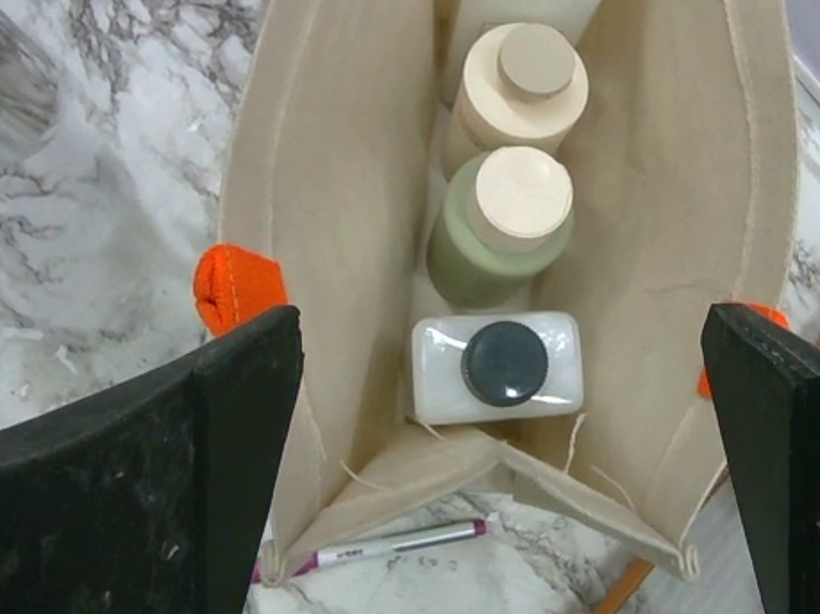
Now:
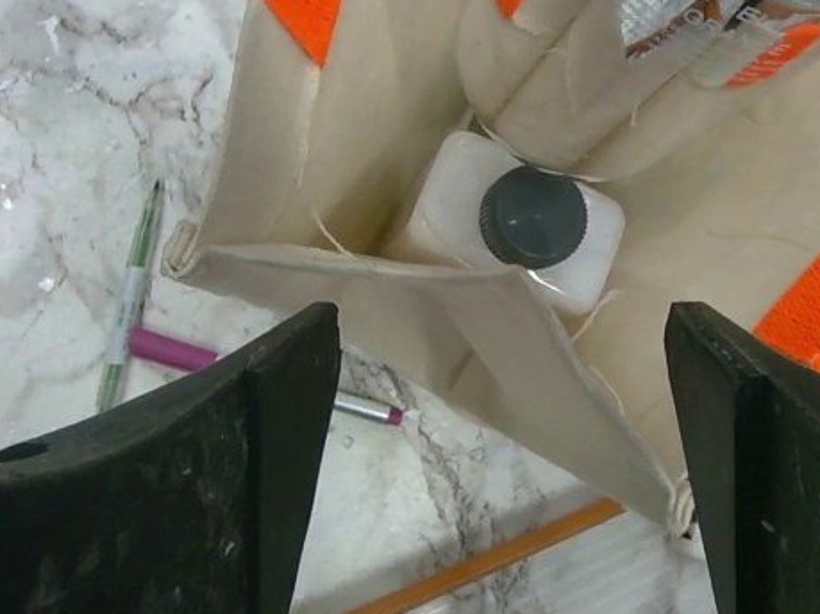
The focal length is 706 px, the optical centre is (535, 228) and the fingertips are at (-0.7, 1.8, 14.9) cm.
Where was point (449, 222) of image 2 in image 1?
[444, 396]
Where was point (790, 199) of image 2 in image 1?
[694, 243]
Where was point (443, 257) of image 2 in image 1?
[451, 424]
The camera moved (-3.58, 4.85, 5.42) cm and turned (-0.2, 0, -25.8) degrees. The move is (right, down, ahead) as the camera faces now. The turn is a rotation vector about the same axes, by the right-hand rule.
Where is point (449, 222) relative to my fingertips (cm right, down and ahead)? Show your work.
Same point in image 1: (444, 396)
Lens distortion: small
With the camera's turn undone = (444, 396) rotated by (0.2, 0, 25.8) degrees = (381, 337)
Shift in y = 337 − 222 = 115 px
Pixels from centre = 337 − 228 = 109 px
Depth = (focal length × move down − pixels from centre × move ahead) ÷ shift = (706 × 4.85 − 109 × 5.42) ÷ 115 = (3424.1 − 590.78) ÷ 115 = 2833.32 ÷ 115 = 24.6 cm
Right of the camera = (x − centre x) × depth ÷ focal length = (449 − 535) × 24.6 ÷ 706 = -3.0 cm
Down from the camera = (y − centre y) × depth ÷ focal length = (222 − 228) × 24.6 ÷ 706 = -0.2 cm
Offset = (right, down, depth) − fingertips = (-3.0, -0.2, 24.6) − (-0.7, 1.8, 14.9) = (-2.3, -2.0, 9.7) cm
Is that point where the fingertips would close? no
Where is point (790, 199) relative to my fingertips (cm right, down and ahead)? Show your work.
Same point in image 1: (694, 243)
Lens distortion: small
With the camera's turn undone = (694, 243) rotated by (0.2, 0, 25.8) degrees = (672, 308)
Shift in x = 672 − 790 = -118 px
Pixels from centre = 672 − 535 = 137 px
Depth = (focal length × move right − pixels from centre × move ahead) ÷ shift = (706 × (-3.58) − 137 × 5.42) ÷ (-118) = (-2527.48 − 742.54) ÷ (-118) = -3270.02 ÷ (-118) = 27.7 cm
Right of the camera = (x − centre x) × depth ÷ focal length = (790 − 535) × 27.7 ÷ 706 = 10.0 cm
Down from the camera = (y − centre y) × depth ÷ focal length = (199 − 228) × 27.7 ÷ 706 = -1.1 cm
Offset = (right, down, depth) − fingertips = (10.0, -1.1, 27.7) − (-0.7, 1.8, 14.9) = (10.7, -2.9, 12.8) cm
Is that point where the fingertips would close? no
